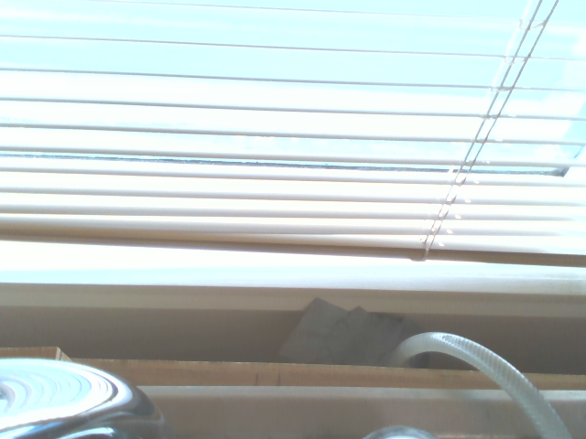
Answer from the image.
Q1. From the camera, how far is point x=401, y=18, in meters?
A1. 0.401 m

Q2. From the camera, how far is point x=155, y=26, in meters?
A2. 0.404 m

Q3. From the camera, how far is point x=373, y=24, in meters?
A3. 0.403 m

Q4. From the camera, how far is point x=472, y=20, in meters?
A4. 0.404 m

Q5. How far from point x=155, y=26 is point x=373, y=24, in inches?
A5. 6.2 in

